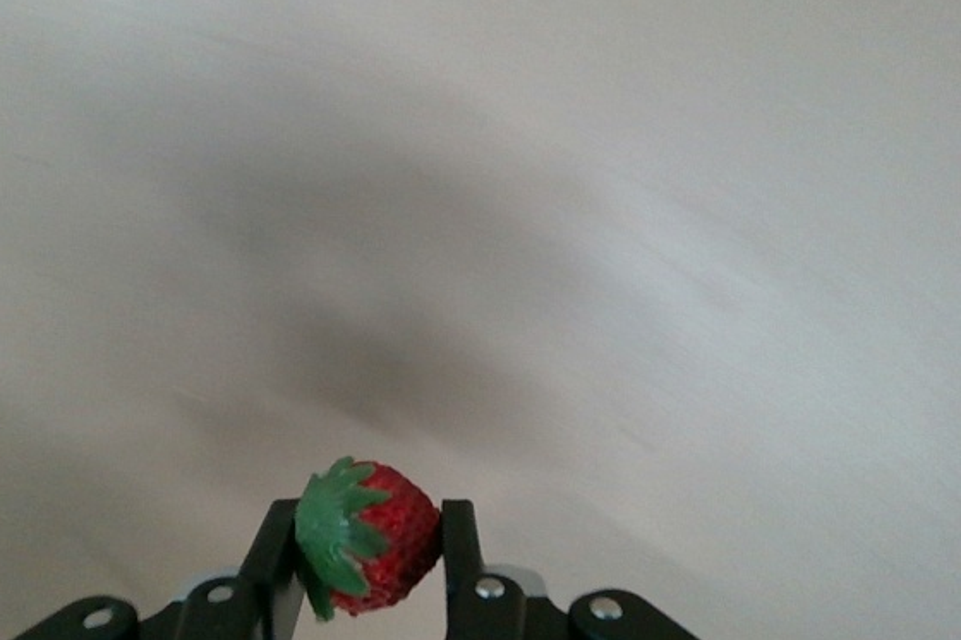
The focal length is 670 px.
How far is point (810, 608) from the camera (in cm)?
21.6
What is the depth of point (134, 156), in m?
0.231
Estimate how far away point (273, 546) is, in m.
0.137
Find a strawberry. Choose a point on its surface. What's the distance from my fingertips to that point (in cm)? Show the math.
Where the fingertips would meet: at (372, 536), depth ≈ 16.4 cm
Strawberry: at (368, 531), depth ≈ 13.6 cm
Forward = object depth - fingertip depth = 13.6 - 16.4 = -2.8 cm
Right of the fingertips ≈ 0.1 cm
Down from the fingertips ≈ -1.1 cm
Total distance = √(forward² + right² + down²) = √((-2.8)² + 0.1² + (-1.1)²) = 3.0 cm
